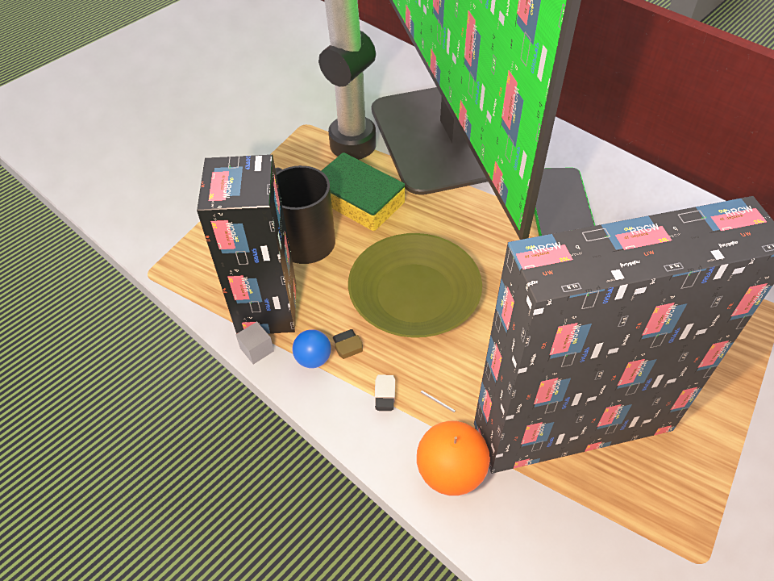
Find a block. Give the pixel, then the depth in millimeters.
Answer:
(255, 342), 756 millimeters

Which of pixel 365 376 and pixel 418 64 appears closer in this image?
pixel 365 376

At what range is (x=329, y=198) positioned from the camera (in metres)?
0.814

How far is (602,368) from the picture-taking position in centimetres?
56.5

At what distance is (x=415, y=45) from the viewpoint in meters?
1.027

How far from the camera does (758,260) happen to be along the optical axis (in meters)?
0.491

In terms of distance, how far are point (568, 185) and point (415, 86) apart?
1.031ft

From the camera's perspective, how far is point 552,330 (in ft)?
1.637

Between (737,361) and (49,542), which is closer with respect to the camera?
(737,361)

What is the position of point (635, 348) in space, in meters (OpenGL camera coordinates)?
(0.200, -0.046, -0.551)

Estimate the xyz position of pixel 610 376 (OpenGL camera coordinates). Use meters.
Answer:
(0.190, -0.073, -0.580)

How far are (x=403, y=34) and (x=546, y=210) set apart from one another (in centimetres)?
62.3

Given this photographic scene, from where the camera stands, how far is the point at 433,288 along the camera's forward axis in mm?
831

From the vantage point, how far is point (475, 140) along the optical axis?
86.0 centimetres

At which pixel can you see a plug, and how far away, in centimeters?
(347, 344), 77.4 centimeters

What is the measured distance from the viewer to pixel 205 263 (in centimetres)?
86.6

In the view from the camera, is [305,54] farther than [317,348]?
Yes

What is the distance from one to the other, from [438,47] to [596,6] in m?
0.285

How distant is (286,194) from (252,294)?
17.4 cm
